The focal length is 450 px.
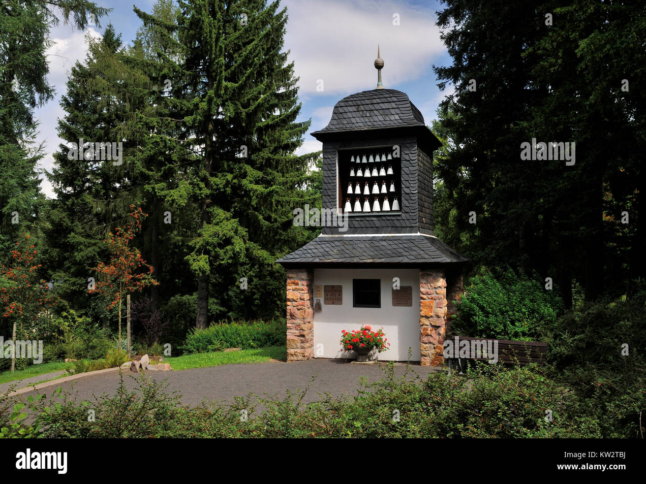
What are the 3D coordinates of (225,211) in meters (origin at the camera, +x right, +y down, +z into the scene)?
(-3.86, -1.21, 17.95)

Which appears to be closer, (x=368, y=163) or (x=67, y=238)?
(x=368, y=163)

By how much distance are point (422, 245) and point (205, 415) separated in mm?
7133

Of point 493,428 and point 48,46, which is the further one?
point 48,46

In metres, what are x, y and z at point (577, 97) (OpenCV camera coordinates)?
(6.14, -3.50, 11.01)

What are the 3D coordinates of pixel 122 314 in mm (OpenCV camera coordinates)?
(-8803, 3171, 19942)

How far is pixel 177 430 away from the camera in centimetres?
457

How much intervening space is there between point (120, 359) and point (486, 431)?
9271 millimetres

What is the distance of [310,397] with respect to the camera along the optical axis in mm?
7702

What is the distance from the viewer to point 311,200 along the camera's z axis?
20279 millimetres

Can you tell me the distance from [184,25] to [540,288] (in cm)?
1679

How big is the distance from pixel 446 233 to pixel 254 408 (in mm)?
21230

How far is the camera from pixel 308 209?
1901 centimetres

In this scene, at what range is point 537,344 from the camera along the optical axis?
829cm

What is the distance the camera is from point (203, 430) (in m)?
4.66

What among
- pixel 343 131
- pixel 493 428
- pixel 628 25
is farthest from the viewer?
pixel 343 131

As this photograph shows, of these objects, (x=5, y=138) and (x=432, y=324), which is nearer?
(x=432, y=324)

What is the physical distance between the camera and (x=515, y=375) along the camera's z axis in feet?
18.2

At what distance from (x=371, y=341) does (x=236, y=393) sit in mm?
3674

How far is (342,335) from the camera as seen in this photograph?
11284 mm

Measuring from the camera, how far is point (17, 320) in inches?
598

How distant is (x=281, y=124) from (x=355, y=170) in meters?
6.89

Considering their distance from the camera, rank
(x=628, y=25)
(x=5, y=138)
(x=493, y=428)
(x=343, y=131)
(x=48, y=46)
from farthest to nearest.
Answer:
(x=48, y=46) > (x=5, y=138) > (x=343, y=131) > (x=628, y=25) > (x=493, y=428)
